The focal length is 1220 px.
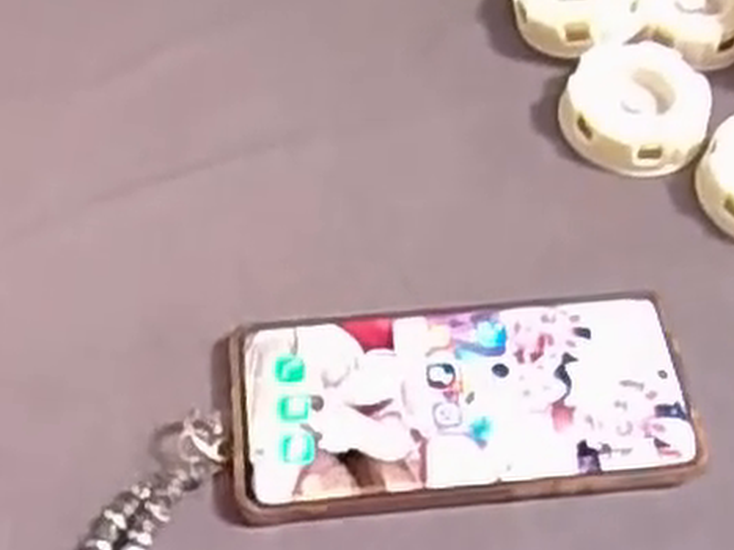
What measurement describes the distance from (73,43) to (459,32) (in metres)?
0.18

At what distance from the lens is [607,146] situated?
20.29 inches

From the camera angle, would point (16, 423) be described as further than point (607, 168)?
No

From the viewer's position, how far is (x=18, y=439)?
1.449 ft

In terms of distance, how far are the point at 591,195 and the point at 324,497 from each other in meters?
0.18

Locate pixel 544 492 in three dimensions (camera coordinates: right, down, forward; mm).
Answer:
(62, 76, 427)

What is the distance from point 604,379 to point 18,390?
0.21 metres

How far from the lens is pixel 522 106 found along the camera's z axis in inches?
21.12

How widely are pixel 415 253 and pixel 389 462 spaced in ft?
0.31

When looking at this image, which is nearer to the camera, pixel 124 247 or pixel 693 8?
pixel 124 247

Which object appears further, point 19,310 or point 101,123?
point 101,123

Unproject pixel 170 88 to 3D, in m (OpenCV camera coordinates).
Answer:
(-0.088, -0.084, 0.545)

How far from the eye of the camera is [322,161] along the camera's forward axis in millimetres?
516

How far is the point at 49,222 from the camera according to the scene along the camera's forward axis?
1.612 feet

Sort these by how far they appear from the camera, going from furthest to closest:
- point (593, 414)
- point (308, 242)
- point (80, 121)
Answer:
point (80, 121)
point (308, 242)
point (593, 414)

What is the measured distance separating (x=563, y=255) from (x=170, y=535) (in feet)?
0.62

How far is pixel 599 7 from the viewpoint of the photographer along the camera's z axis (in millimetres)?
541

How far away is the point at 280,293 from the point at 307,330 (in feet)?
0.07

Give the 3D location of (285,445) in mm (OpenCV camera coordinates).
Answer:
(-28, 59, 427)

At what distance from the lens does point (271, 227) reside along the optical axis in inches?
19.23

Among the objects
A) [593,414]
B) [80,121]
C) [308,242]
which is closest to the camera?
[593,414]

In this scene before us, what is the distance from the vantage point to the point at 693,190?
51.7cm

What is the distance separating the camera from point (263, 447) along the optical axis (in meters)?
0.43
